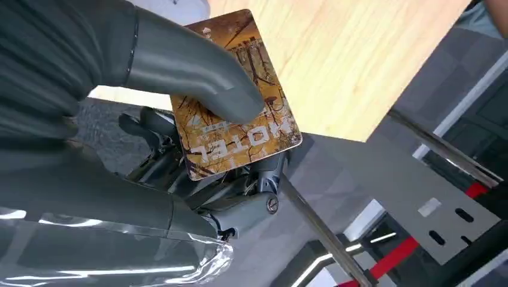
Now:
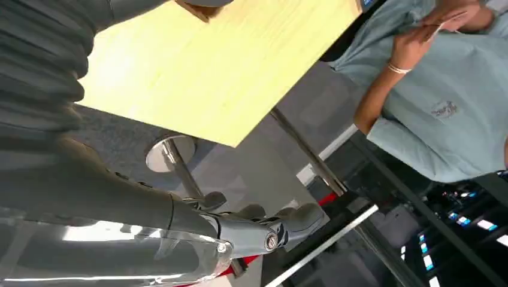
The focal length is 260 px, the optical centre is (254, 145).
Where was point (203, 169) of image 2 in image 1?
[301, 175]
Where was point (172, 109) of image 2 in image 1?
[299, 106]
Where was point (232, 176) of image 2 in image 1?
[329, 179]
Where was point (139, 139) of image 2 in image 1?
hidden
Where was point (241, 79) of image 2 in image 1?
[375, 50]
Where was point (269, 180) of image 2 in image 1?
[392, 177]
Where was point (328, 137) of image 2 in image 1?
[435, 118]
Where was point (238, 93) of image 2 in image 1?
[371, 70]
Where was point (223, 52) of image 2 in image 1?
[357, 16]
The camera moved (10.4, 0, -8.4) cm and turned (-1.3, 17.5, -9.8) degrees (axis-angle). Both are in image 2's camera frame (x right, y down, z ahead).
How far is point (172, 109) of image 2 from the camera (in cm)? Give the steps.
In image 1: (299, 106)
Lens distortion: small
With the camera's turn undone = (299, 106) rotated by (1.3, -17.5, 9.8) degrees = (226, 102)
Parallax in x = 226 - 172 = 54 px
Pixels from centre = 226 - 254 = -28 px
Depth = (focal length · move right - pixels from centre · move ahead) / parallax = (260 · 10.4 - (-28) · (-8.4)) / 54 = (2704 - 235.2) / 54 = 2468.8 / 54 = 45.7 cm
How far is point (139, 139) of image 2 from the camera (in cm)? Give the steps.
In image 1: hidden, so can't triangulate
Estimated depth ≈ 147.8 cm
